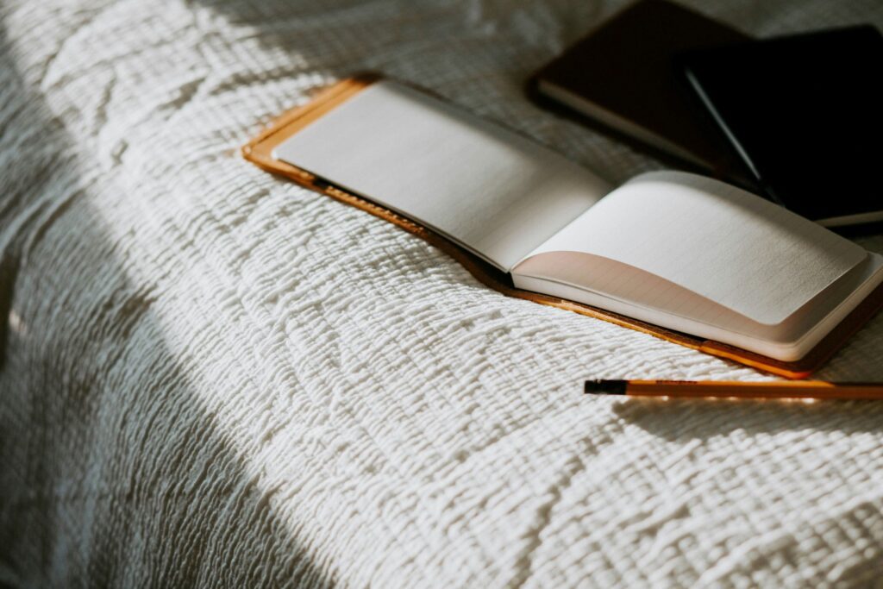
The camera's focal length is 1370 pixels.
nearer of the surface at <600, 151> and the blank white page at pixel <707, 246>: The blank white page at pixel <707, 246>
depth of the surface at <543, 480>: 0.515 m
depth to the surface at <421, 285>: 0.608 m
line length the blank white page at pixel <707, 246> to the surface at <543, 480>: 0.136 m
